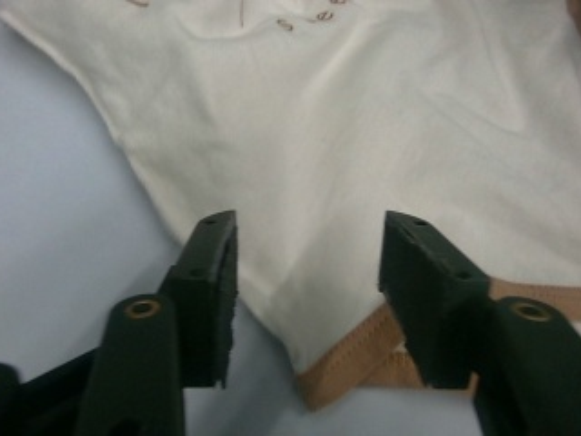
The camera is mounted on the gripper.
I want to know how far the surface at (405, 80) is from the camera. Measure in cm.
18.4 cm.
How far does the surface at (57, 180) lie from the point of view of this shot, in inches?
5.3 in.
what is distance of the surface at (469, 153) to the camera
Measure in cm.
17.2 cm.
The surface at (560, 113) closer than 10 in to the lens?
Yes.
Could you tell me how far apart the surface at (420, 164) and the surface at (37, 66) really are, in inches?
6.3 in.
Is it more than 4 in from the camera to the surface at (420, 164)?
Yes.
